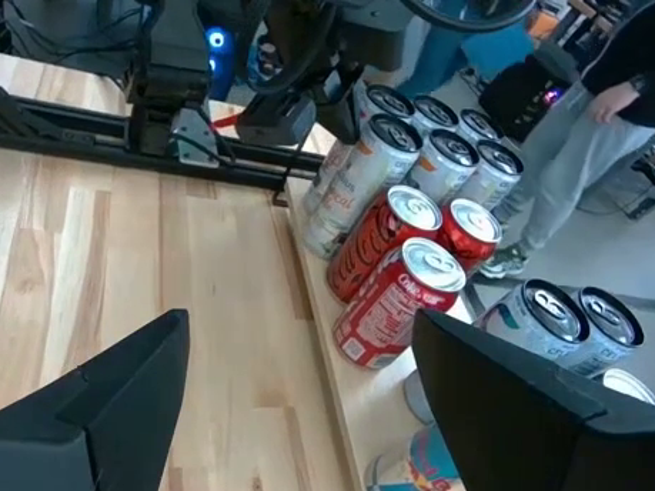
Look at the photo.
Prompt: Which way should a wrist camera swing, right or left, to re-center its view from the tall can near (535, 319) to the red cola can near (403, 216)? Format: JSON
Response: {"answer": "left"}

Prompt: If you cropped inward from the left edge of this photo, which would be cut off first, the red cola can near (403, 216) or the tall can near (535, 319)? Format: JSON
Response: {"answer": "the red cola can"}

